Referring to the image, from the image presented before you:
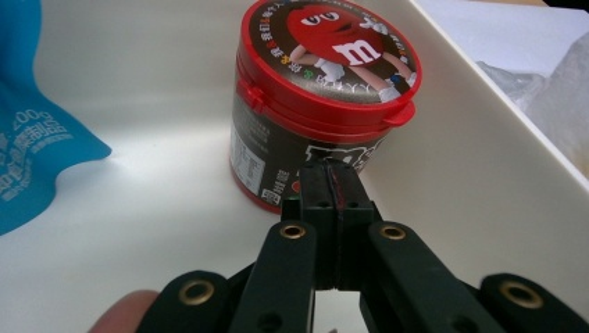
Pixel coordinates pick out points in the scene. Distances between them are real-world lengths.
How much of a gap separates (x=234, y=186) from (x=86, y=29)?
9.0cm

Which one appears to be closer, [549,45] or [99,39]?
[99,39]

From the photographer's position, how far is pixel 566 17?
1.293 feet

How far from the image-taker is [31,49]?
0.083 m

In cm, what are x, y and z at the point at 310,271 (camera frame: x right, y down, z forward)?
(0.3, 1.9, 5.4)

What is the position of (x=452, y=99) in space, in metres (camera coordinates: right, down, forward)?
(0.059, -0.026, 0.114)

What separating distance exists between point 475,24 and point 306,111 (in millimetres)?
325

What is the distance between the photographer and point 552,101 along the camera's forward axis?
0.172 meters

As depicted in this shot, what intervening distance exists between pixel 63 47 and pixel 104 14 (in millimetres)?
23

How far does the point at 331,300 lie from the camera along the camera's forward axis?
0.124 metres

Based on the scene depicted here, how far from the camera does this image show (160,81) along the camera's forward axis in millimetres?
156

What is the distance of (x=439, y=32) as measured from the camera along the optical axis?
0.114 m

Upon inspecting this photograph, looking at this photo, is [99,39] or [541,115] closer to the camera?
[99,39]

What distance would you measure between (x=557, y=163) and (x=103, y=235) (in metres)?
0.160

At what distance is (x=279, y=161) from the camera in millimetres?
109

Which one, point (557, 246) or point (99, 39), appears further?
point (99, 39)

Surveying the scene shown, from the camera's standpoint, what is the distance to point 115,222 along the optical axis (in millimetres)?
124
